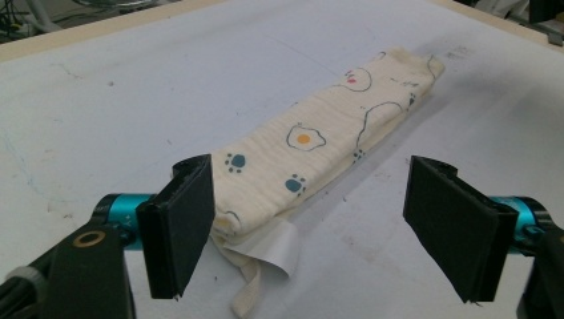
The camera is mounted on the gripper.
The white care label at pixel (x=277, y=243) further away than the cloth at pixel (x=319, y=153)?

No.

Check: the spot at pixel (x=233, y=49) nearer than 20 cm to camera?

No.

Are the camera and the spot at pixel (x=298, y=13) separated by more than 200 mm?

Yes.

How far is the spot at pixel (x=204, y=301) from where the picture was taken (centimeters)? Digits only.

16.2

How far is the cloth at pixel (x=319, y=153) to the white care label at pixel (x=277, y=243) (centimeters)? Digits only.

7.3

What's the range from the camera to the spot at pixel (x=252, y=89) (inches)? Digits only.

11.5

